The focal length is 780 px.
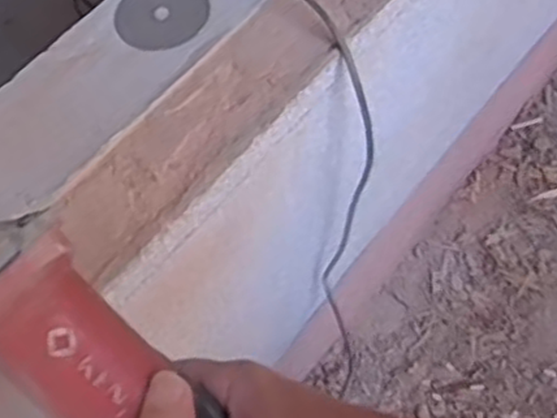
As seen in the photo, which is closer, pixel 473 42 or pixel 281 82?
pixel 281 82

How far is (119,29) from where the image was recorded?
73.3 centimetres

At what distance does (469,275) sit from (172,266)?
1.120 m

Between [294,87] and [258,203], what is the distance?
136 mm

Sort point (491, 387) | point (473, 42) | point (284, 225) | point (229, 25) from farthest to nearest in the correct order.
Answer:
point (491, 387) > point (473, 42) > point (284, 225) > point (229, 25)

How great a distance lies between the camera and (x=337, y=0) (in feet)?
2.433

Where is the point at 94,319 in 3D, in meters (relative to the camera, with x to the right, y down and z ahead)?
(-0.085, 0.051, 0.358)

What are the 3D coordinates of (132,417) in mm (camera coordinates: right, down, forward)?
(-66, 93, 349)

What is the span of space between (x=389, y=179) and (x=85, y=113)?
0.618 m

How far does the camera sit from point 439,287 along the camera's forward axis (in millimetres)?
1663

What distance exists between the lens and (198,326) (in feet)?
2.706

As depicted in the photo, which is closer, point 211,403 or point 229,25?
point 211,403

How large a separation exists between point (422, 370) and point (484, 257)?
293 mm

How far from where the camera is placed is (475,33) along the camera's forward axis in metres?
1.077

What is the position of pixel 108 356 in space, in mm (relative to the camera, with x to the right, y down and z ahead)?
(-78, 67, 354)

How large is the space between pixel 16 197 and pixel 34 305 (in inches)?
13.20

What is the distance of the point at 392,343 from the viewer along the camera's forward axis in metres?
1.599

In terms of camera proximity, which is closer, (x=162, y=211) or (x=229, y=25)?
(x=162, y=211)

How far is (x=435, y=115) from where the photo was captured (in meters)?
1.165

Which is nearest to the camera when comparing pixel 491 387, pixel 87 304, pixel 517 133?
pixel 87 304

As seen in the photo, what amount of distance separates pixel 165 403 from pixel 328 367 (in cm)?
125.9

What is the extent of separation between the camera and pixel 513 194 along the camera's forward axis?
5.788ft

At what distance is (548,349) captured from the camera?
62.72 inches
